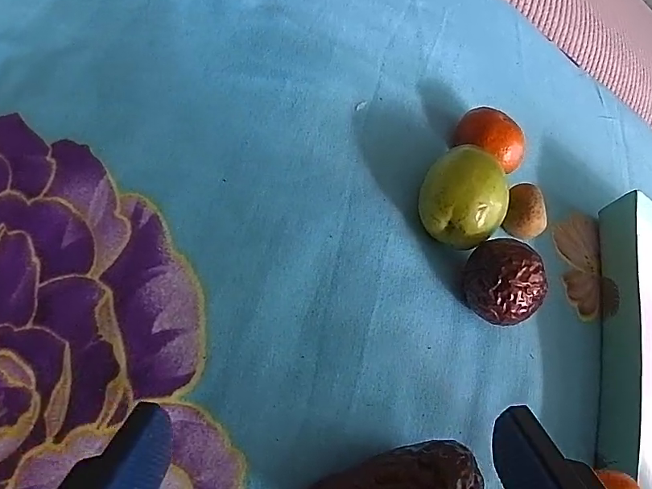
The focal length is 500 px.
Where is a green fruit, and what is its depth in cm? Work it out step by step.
Location: (466, 191)
Edges: (431, 167), (495, 227)
Span in pixels = sqrt((495 - 431)^2 + (227 - 167)^2) = 88 px
Real span: about 3.5 cm
Distance = focal length * real span / span in pixels = 500 * 3.5 / 88 = 19.9 cm
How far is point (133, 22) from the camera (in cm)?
17.4
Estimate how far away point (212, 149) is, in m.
0.17
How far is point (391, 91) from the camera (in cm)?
22.7
